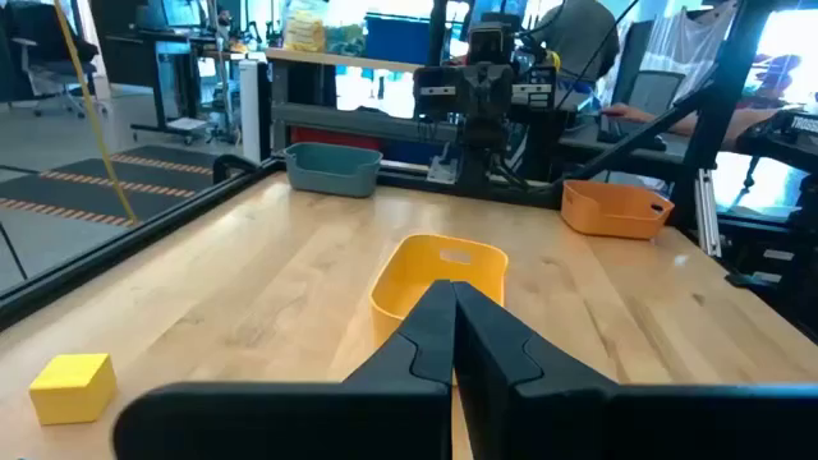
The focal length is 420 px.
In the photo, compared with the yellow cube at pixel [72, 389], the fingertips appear higher.
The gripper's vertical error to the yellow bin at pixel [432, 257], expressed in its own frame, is 11 cm down.
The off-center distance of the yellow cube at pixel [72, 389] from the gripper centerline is 21 cm to the left.
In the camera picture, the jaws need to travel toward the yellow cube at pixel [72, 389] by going down.
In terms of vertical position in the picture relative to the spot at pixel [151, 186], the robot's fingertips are further down.
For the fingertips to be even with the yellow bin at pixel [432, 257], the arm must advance 30 cm.
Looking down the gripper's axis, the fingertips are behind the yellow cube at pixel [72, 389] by 10 cm.
